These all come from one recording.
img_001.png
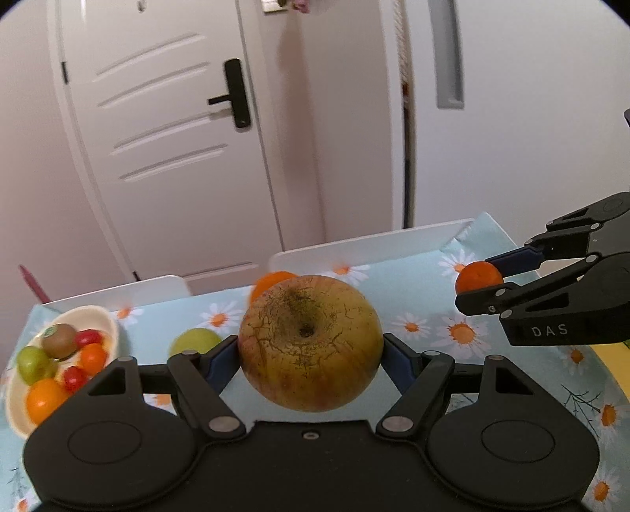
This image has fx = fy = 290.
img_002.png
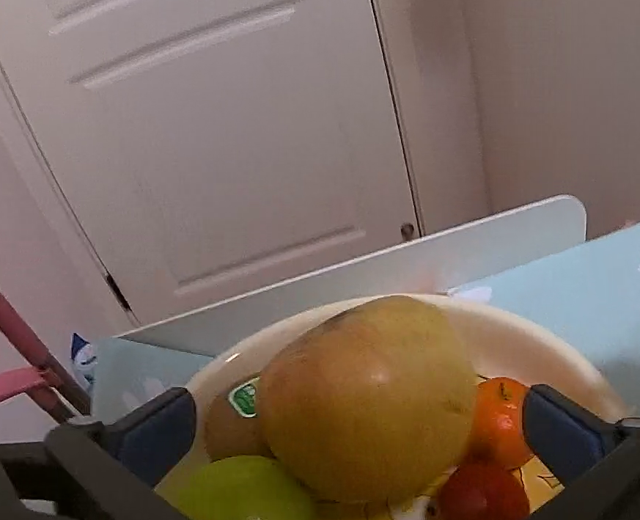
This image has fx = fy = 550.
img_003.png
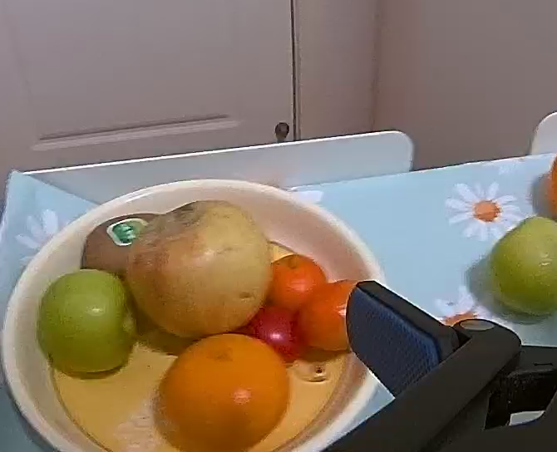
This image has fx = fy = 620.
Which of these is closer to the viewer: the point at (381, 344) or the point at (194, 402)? the point at (381, 344)
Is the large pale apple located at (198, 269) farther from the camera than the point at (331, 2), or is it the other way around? the point at (331, 2)
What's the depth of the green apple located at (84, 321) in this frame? approximately 28.8 centimeters
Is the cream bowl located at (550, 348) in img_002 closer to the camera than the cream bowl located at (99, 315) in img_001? yes
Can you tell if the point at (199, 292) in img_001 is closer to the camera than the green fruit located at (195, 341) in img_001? no
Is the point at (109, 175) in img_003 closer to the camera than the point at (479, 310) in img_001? no
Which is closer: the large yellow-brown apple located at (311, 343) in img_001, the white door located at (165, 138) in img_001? the large yellow-brown apple
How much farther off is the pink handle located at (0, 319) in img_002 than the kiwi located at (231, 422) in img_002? approximately 15.2 centimeters
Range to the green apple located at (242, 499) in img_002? approximately 16.6 centimeters
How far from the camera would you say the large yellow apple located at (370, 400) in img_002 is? approximately 14.0 centimeters
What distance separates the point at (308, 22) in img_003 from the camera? approximately 129.1 centimeters
